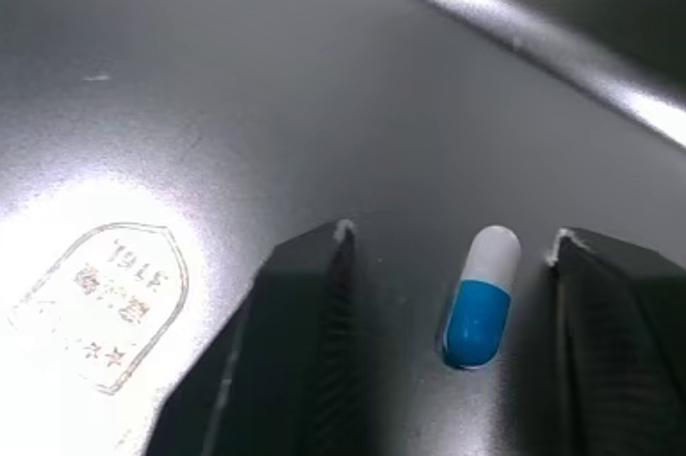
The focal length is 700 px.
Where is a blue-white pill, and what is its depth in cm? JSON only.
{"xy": [471, 337], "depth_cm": 9.9}
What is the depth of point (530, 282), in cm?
10.6
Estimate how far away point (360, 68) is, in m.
0.119
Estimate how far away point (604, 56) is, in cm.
11.7
